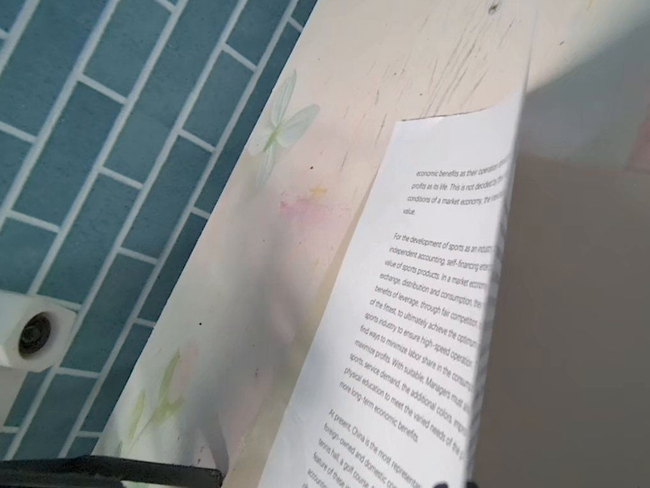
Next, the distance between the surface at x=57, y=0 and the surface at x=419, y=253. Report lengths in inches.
15.7 in
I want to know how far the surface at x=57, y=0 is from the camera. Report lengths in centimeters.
43.6 cm
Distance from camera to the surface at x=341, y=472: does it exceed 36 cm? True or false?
False
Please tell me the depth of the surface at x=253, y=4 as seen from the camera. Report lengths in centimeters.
48.6 cm
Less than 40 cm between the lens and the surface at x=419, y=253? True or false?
True
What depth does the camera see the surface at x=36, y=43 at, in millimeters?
440 mm
